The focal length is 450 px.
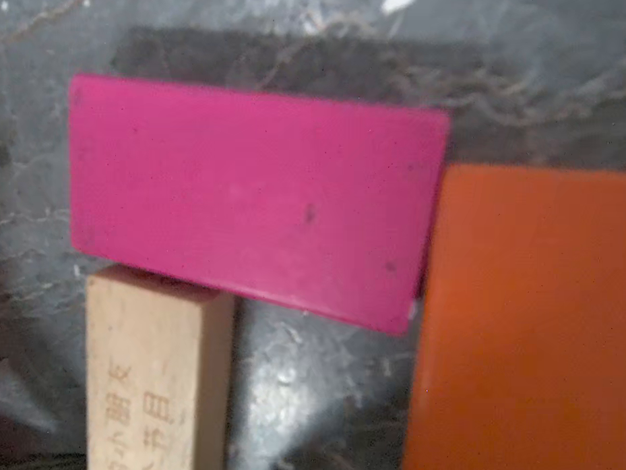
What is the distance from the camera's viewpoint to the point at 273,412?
0.296 feet

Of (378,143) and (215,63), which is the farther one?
(215,63)

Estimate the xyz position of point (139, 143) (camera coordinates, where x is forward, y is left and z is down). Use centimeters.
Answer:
(7.2, 2.8, -1.3)

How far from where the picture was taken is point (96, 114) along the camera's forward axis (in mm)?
73

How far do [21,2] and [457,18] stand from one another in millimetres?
86

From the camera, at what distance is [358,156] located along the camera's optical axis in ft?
0.207

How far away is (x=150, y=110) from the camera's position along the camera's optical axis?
2.77 inches

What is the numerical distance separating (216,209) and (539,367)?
1.96 inches

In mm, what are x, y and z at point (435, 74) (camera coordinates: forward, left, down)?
(74, -19, -23)

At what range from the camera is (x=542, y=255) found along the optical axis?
0.193ft

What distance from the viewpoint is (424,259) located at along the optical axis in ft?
0.214

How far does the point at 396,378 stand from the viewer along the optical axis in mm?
82

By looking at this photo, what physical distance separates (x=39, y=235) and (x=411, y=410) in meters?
0.089

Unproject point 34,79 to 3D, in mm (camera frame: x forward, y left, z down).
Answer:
(94, 60, -31)

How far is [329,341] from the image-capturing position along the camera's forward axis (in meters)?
0.084

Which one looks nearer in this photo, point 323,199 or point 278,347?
point 323,199

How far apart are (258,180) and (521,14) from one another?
0.144 ft

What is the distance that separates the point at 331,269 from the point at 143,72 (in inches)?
2.08

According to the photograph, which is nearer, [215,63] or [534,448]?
[534,448]

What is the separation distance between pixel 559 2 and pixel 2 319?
0.428 ft

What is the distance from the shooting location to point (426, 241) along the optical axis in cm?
6.3
